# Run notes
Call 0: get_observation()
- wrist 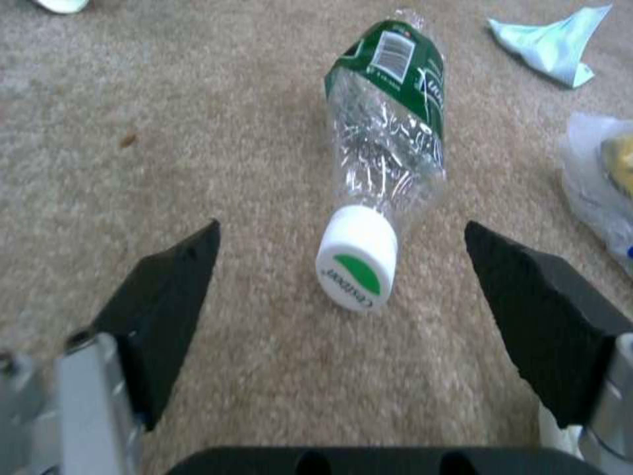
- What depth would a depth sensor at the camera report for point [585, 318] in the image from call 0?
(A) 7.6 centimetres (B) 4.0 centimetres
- (A) 7.6 centimetres
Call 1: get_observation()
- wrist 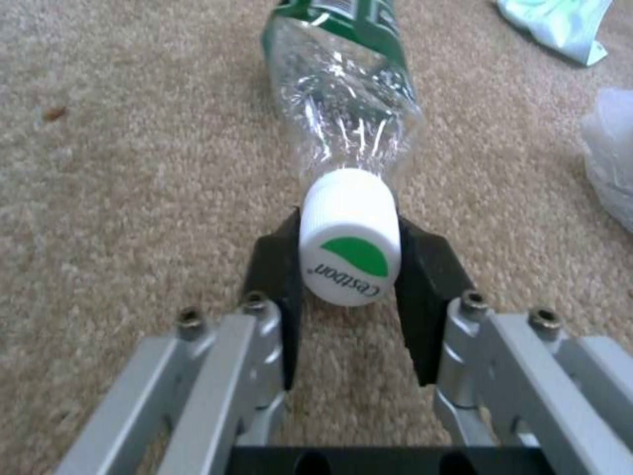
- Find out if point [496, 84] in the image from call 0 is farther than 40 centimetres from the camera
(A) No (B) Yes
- (A) No
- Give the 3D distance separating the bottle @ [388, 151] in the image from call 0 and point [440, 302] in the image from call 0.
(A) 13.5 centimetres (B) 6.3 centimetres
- (B) 6.3 centimetres
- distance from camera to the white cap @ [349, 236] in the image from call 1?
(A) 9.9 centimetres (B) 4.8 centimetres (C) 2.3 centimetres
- (A) 9.9 centimetres
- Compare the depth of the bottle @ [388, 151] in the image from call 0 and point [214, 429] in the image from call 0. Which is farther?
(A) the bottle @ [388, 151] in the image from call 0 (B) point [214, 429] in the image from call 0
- (A) the bottle @ [388, 151] in the image from call 0
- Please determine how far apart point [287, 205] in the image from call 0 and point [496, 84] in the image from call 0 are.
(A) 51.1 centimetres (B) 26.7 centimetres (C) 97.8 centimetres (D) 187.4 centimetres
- (B) 26.7 centimetres
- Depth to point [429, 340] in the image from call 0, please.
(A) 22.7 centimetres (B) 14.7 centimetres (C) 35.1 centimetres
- (B) 14.7 centimetres
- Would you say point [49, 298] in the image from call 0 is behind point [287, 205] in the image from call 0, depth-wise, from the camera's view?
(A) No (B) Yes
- (A) No
